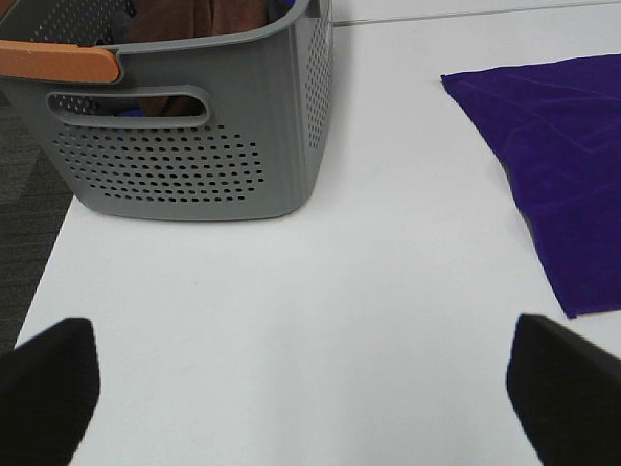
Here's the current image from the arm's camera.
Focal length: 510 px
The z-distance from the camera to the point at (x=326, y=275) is forty-four centimetres.
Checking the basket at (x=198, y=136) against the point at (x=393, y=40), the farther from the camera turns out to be the point at (x=393, y=40).
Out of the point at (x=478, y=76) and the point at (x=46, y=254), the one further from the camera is the point at (x=46, y=254).
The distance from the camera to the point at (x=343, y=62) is sixty-three centimetres.
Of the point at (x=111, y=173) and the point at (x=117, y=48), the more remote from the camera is the point at (x=111, y=173).
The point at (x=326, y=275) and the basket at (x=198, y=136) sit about sixteen centimetres from each other.
